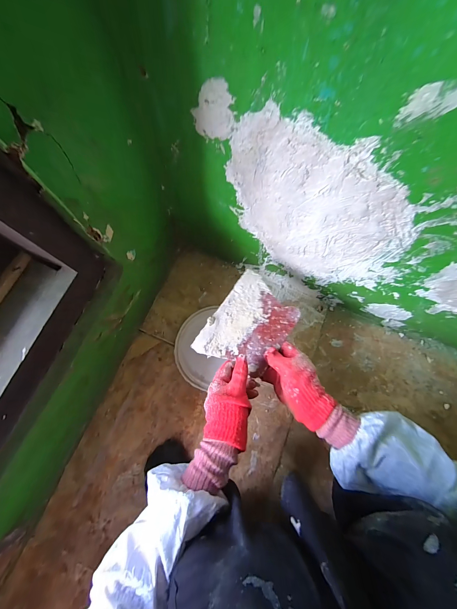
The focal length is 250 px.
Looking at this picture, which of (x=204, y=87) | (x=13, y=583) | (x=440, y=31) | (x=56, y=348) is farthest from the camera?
(x=13, y=583)

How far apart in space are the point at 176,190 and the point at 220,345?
0.282 meters

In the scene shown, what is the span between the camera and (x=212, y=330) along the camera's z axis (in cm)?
43.7

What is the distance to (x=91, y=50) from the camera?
224 mm

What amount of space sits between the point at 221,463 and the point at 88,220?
34.5 cm

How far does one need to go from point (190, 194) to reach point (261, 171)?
6.22 inches

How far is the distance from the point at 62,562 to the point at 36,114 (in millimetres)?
664

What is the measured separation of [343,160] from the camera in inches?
10.61

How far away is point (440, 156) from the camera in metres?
0.233

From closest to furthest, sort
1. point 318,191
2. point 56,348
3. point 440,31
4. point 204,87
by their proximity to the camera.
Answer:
point 440,31, point 204,87, point 318,191, point 56,348

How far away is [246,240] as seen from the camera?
1.599 feet

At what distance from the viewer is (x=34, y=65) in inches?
7.32

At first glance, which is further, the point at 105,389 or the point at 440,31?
the point at 105,389

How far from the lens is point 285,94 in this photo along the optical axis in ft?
0.783

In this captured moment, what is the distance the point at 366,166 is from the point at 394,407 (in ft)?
1.591

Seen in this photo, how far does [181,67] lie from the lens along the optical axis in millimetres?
255

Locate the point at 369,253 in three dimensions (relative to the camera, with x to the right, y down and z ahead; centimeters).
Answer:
(21.7, -7.8, 38.8)

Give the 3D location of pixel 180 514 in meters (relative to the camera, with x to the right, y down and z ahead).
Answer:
(-0.054, 0.237, 0.284)

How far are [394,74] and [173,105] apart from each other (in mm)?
224

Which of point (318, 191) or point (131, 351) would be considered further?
point (131, 351)

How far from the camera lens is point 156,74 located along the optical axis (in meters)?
0.271

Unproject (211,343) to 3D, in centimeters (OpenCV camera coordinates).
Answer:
(-2.9, 6.6, 43.1)

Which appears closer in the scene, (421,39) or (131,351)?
(421,39)
